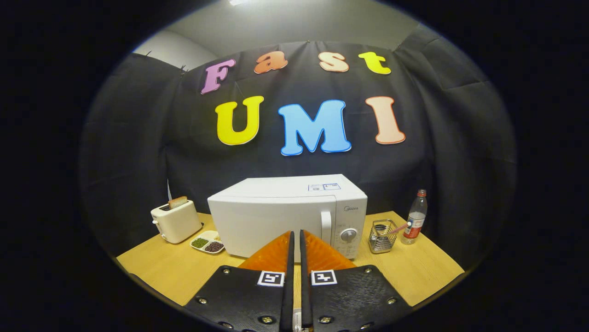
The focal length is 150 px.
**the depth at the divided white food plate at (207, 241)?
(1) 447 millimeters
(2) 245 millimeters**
(1) 447 millimeters

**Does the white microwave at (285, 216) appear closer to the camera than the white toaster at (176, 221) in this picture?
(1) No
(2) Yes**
(2) Yes

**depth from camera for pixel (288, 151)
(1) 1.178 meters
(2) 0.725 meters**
(2) 0.725 meters

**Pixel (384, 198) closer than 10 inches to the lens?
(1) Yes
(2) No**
(2) No

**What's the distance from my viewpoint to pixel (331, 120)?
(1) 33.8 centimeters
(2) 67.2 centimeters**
(2) 67.2 centimeters

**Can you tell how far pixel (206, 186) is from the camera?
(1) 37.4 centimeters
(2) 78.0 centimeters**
(2) 78.0 centimeters

